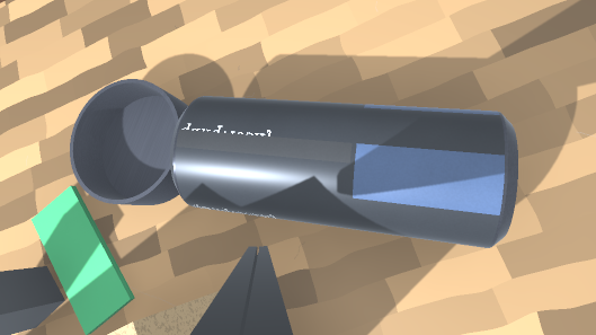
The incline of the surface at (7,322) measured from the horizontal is 90 degrees.
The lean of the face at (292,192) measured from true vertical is 54 degrees.
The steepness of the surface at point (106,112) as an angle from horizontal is 89 degrees.
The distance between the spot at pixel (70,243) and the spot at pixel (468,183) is 211 mm.
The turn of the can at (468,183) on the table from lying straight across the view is 7 degrees.
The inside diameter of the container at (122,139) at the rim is 61 mm.
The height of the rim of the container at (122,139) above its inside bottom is 23 mm.
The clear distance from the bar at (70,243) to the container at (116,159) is 21 mm.
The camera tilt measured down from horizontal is 74 degrees.
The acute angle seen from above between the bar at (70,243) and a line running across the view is 53 degrees.
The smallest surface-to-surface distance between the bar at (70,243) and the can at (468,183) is 68 mm.
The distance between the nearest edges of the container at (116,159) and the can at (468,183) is 9 mm.
